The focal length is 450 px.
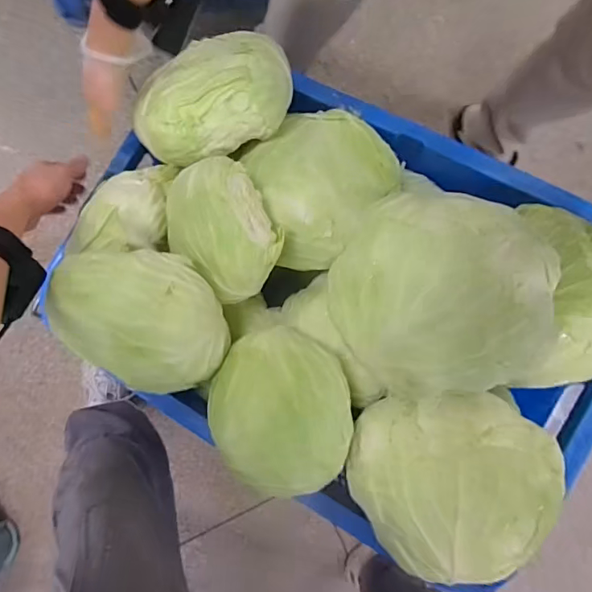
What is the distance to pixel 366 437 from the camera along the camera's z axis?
486 millimetres

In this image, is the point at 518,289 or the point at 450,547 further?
the point at 450,547

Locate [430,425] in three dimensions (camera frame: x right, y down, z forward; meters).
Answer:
(0.126, 0.125, 0.464)

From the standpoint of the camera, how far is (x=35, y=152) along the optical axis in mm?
872

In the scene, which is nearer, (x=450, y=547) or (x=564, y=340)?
(x=450, y=547)

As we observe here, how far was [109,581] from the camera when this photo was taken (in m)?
0.431

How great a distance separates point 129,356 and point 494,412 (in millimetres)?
377

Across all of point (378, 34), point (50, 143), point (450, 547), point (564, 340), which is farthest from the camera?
point (378, 34)

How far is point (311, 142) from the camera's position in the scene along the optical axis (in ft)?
1.748

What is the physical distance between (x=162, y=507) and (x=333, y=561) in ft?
2.264

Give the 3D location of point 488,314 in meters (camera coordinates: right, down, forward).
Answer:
(0.158, 0.014, 0.405)

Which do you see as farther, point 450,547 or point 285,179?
point 285,179

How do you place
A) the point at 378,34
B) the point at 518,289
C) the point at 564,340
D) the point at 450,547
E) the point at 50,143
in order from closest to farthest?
1. the point at 518,289
2. the point at 450,547
3. the point at 564,340
4. the point at 50,143
5. the point at 378,34

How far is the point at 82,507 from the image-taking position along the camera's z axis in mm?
459

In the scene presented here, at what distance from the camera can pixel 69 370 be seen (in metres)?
0.939

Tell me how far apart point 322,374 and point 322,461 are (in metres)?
0.086

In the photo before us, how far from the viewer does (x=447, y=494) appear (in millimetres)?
450

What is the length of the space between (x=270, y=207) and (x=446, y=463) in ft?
1.040

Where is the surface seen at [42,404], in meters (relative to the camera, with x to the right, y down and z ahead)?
(-0.546, 0.232, 0.922)

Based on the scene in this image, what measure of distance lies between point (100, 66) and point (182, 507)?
0.885 meters

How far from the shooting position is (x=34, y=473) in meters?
0.919

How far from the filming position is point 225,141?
51.1 centimetres

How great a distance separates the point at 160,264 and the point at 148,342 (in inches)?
3.20
